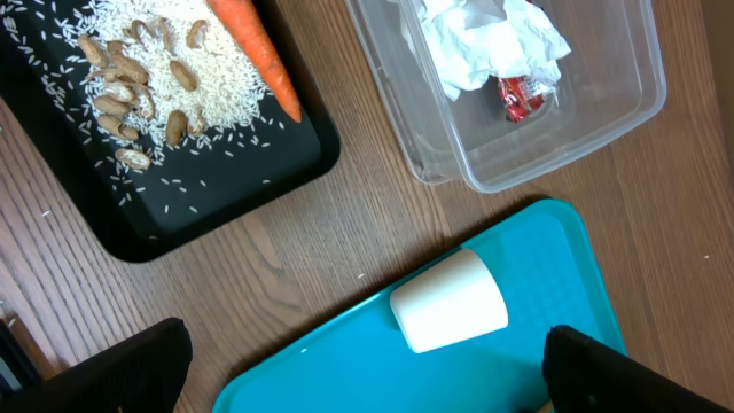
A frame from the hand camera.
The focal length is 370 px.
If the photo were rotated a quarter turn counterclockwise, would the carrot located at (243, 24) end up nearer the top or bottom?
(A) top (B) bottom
B
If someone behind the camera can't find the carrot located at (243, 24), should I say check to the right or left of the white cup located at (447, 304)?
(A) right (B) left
B
